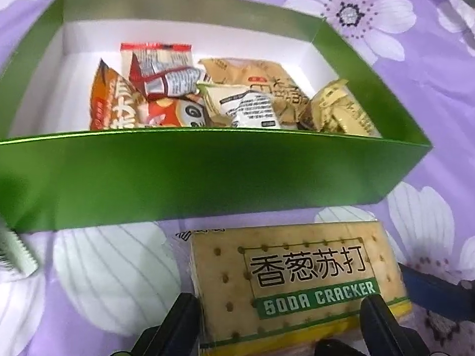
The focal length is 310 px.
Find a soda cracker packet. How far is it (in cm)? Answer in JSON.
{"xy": [295, 282], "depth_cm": 12.3}
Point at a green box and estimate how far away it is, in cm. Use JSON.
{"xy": [195, 173], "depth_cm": 14.2}
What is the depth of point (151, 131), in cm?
11.0
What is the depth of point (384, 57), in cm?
45.5
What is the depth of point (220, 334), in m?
0.103
